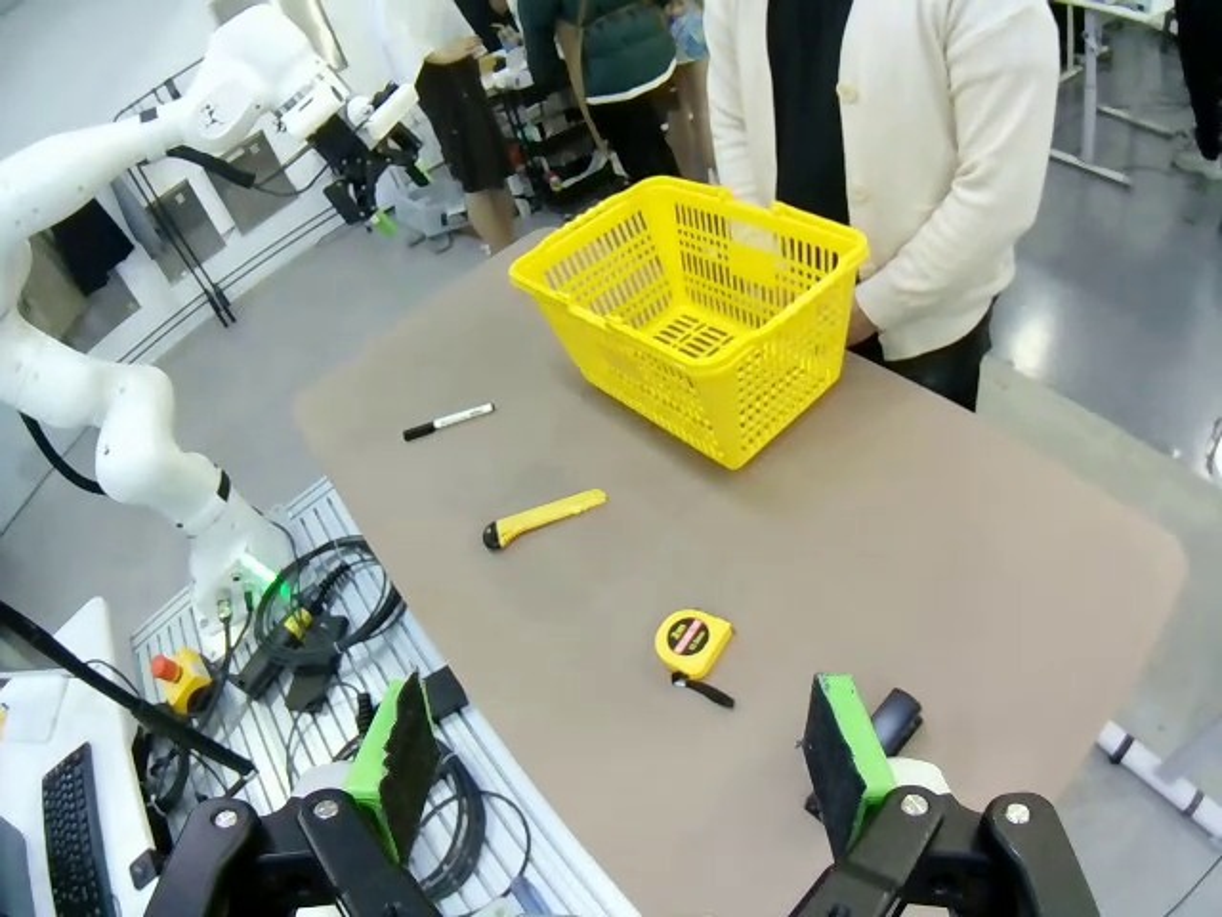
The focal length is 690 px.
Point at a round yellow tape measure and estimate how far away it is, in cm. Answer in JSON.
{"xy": [694, 639], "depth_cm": 60.6}
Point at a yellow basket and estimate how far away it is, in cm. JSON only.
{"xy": [697, 304], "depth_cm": 93.1}
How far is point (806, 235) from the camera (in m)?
0.701
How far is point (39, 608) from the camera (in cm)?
254.2
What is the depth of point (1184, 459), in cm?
149.3
